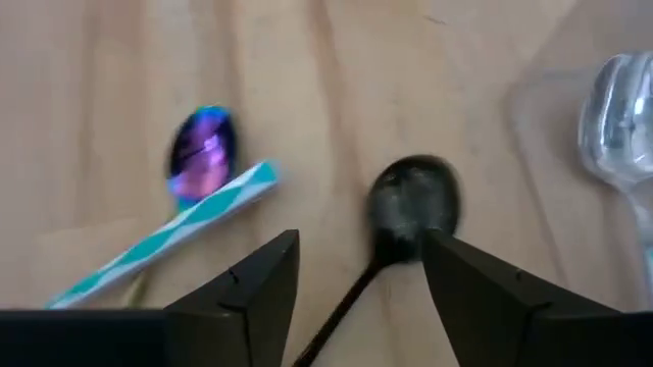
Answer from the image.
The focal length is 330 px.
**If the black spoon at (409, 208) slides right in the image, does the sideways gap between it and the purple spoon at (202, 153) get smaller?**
No.

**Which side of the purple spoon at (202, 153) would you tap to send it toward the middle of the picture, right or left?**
Left.

